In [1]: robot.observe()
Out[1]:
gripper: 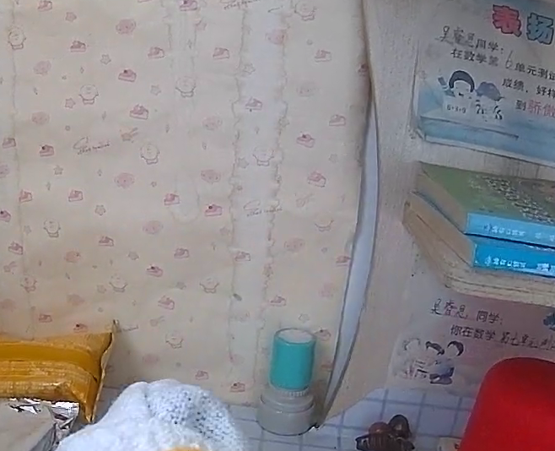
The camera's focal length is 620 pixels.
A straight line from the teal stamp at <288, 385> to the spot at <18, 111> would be 0.24 metres long.
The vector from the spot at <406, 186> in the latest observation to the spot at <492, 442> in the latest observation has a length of 0.14 metres.
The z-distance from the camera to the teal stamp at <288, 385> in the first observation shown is 0.37 metres.
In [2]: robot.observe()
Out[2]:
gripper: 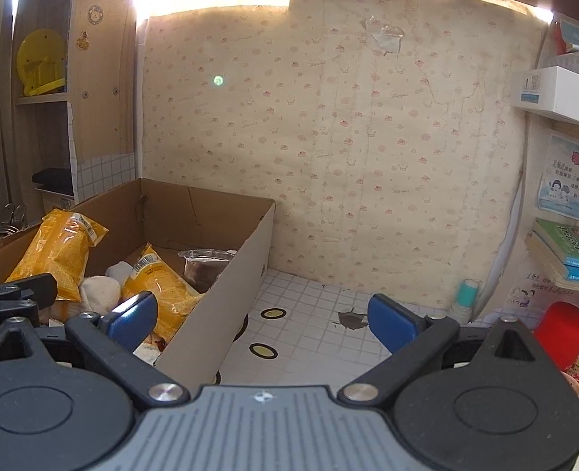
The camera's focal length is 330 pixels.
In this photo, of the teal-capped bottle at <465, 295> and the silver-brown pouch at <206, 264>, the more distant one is the teal-capped bottle.
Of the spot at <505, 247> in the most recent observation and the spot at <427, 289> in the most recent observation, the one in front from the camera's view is the spot at <505, 247> in the most recent observation.
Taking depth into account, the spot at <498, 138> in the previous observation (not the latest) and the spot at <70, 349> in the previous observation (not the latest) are 0.28 metres apart.
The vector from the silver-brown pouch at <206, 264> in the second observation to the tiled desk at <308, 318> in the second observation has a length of 0.16 metres.
